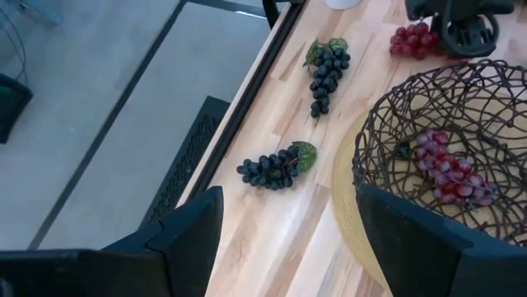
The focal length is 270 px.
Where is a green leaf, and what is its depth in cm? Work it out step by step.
Pixel: (306, 148)
Opposite edges: (303, 142), (309, 169)
Span in pixels = √((309 − 303)² + (169 − 142)²) = 28 px
Real span ≈ 5.0 cm
Distance from the camera = focal length × real span ÷ span in pixels = 270 × 5.0 ÷ 28 = 48.2 cm
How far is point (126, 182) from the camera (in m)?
1.654
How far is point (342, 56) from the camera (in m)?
0.523
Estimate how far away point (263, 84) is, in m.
0.585
